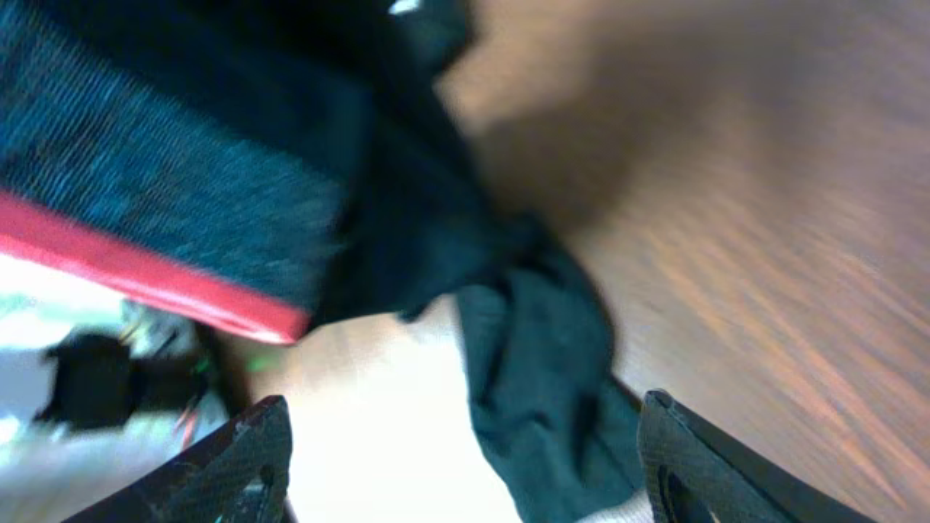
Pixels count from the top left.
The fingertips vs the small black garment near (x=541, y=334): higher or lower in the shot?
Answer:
The fingertips are lower in the shot.
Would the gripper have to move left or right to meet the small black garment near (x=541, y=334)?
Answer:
My answer: right.
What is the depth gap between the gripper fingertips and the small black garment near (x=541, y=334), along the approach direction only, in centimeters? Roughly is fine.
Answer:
About 23 cm along the axis.
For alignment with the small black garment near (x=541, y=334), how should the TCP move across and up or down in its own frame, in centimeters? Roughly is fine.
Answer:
It's 6 cm to the right and 13 cm down in the gripper's frame.
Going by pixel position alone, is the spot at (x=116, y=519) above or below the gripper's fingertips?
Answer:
In the image, the spot at (x=116, y=519) is below the gripper's fingertips.
